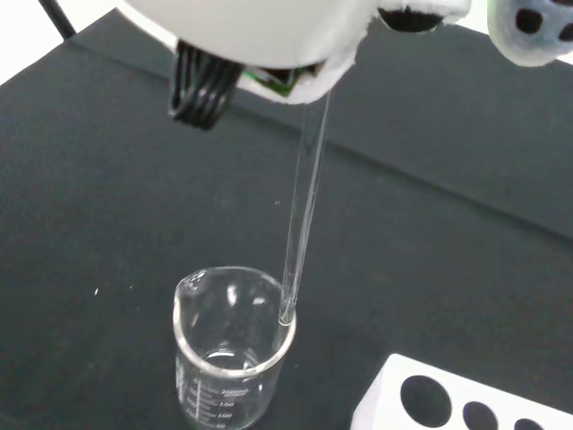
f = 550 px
viewer distance to the spot at (551,334) - 449 mm
measured distance the spot at (173,168) to the spot at (452,98) - 341 mm
the spot at (6,356) distance from the spot at (452,217) - 386 mm
line length the spot at (551,334) to the spot at (369,226) - 171 mm
